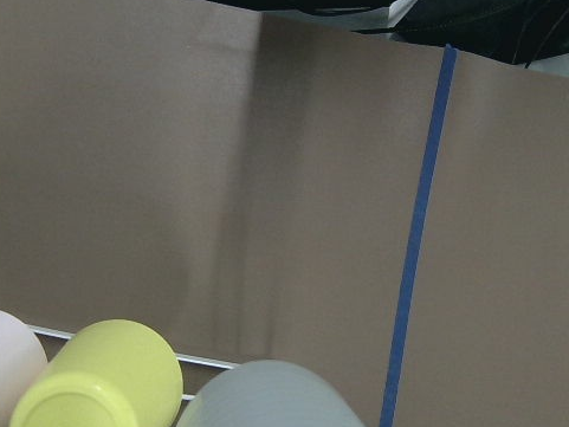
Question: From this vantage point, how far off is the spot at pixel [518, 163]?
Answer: 443mm

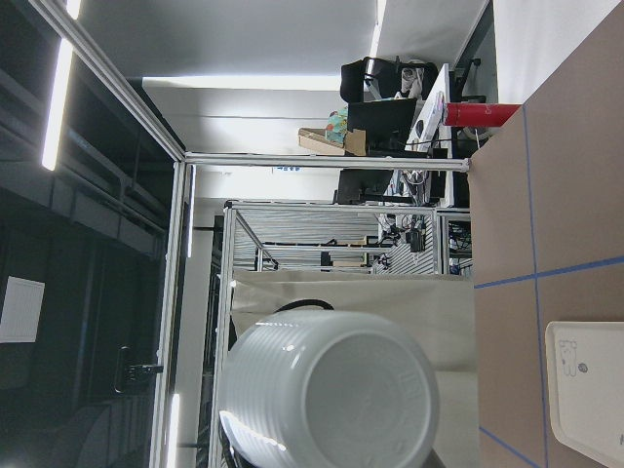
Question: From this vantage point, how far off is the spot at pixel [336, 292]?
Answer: 1938mm

